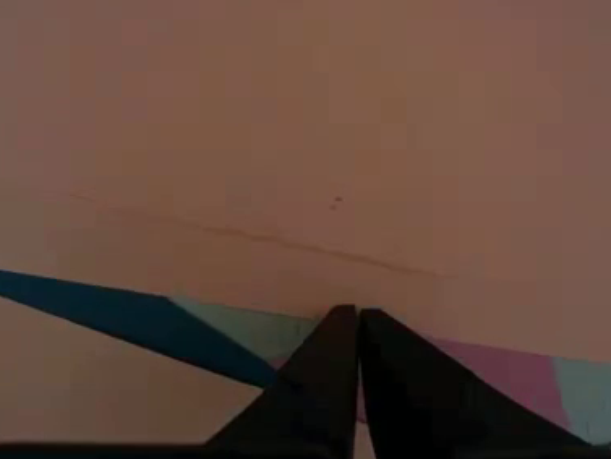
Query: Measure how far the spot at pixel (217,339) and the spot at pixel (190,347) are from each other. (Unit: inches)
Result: roughly 0.2 in
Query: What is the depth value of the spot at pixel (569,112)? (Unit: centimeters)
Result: roughly 11.9 cm
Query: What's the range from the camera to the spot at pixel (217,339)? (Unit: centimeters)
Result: roughly 10.4 cm
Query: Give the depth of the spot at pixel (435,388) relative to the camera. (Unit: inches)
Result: roughly 2.7 in
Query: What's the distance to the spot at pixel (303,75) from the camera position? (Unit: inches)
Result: roughly 4.2 in
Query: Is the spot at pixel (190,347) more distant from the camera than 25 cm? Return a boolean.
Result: false
